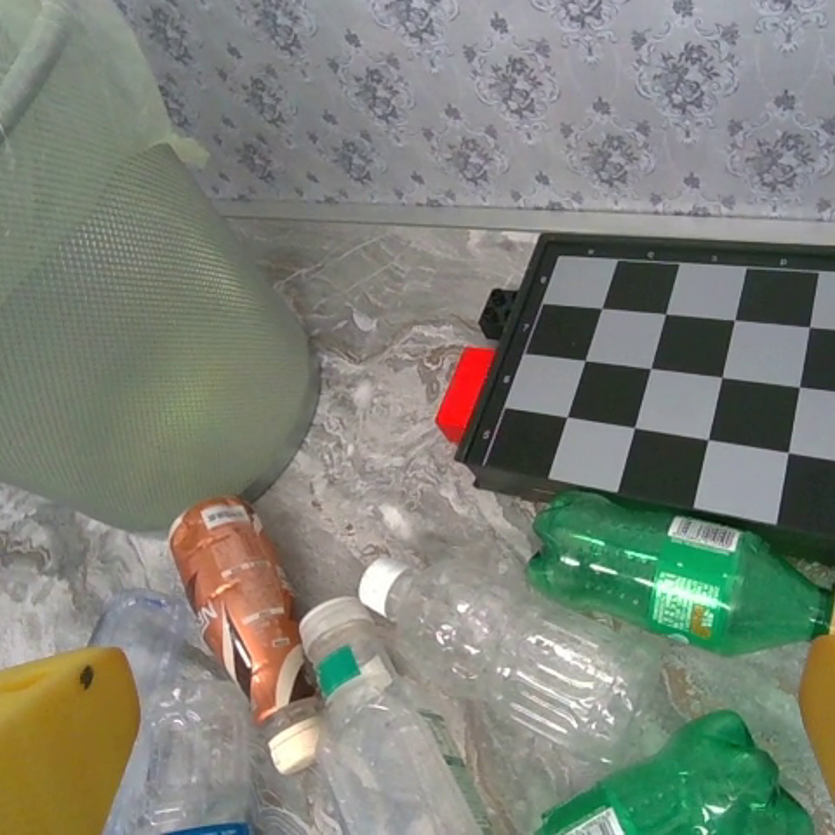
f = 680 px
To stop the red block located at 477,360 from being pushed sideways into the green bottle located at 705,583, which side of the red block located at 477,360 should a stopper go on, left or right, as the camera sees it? Right
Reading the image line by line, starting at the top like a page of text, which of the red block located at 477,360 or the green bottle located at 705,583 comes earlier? The red block
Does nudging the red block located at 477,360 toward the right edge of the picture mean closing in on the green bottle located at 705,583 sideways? Yes
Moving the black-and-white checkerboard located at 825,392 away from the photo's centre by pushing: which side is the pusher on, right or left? Left
